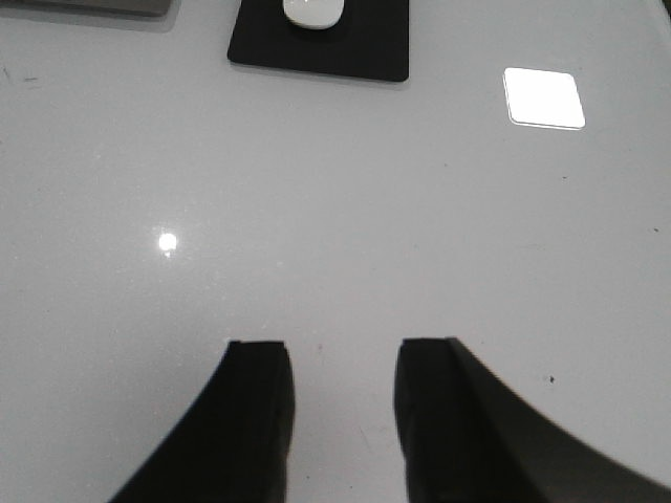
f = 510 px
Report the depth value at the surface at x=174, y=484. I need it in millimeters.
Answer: 71 mm.
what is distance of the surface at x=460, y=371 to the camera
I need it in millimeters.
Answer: 101 mm.
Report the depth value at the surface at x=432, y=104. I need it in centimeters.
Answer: 45.4 cm.
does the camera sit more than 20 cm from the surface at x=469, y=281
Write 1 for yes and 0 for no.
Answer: 1
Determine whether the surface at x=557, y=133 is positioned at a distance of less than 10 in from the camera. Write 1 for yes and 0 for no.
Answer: 0
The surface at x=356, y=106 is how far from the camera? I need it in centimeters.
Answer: 44.5 cm.
